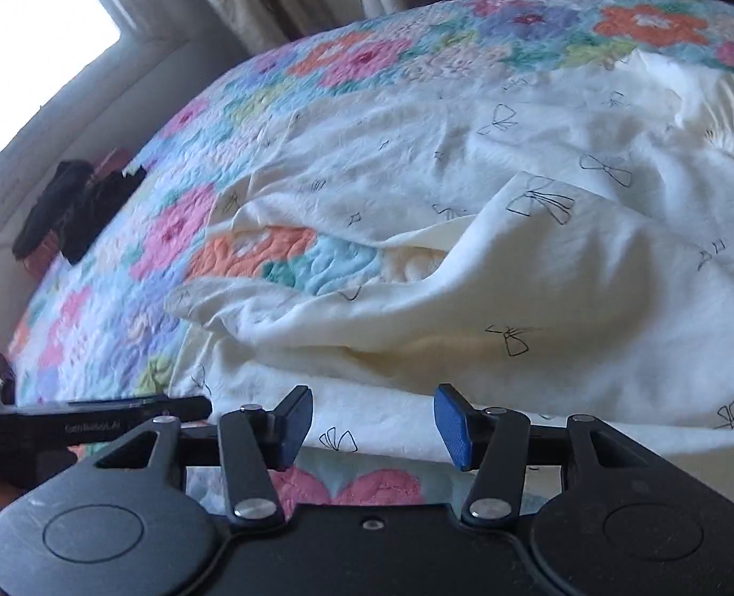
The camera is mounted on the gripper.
### What's the camera's distance to the point at <562, 323>?
A. 19.2 cm
B. 40.1 cm
C. 83.8 cm
A

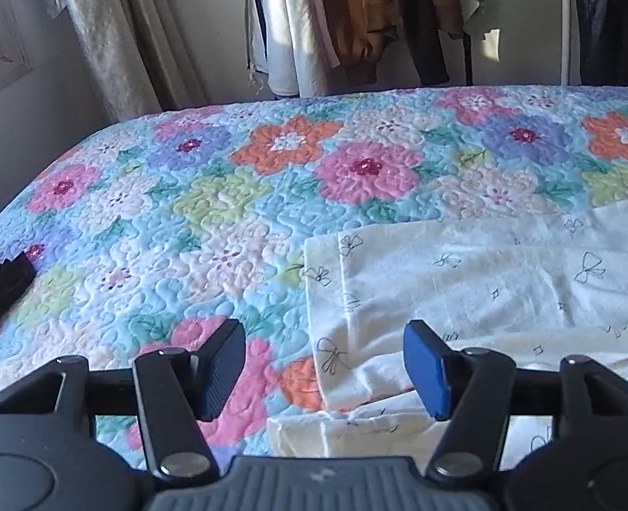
### What's the camera's distance to the point at <383, 121>?
A. 8.5 cm
B. 37.2 cm
C. 77.7 cm
D. 17.8 cm
C

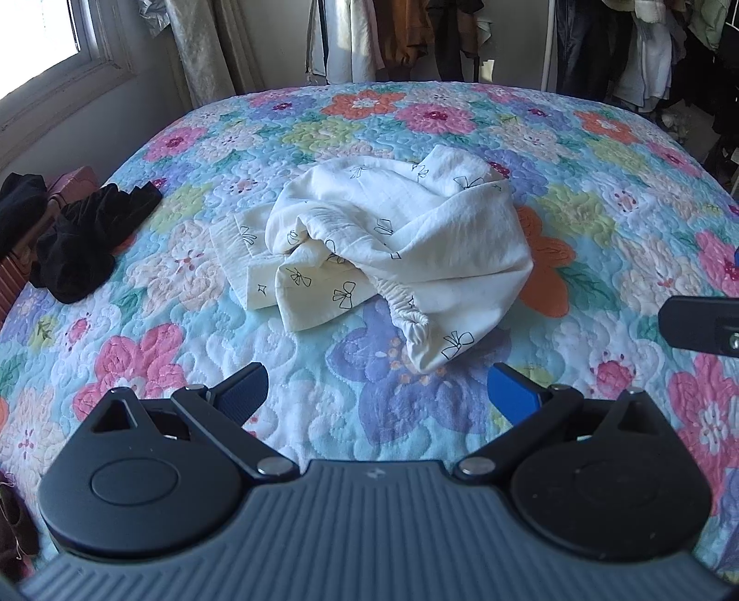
### What's the camera's distance to the point at <335, 146>?
A. 114.8 cm
B. 496.7 cm
C. 55.2 cm
D. 238.8 cm
C

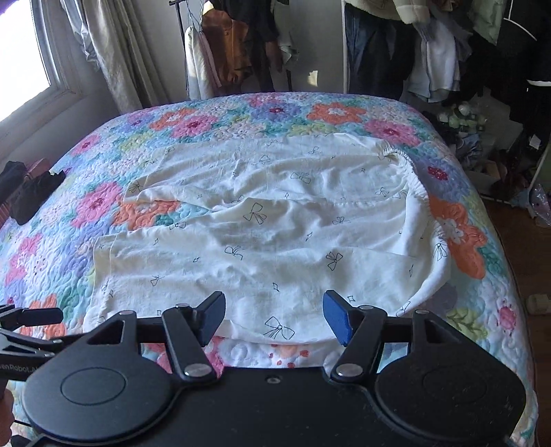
### What's the camera's distance to the point at <263, 190>?
A. 48.4 cm
B. 25.2 cm
A

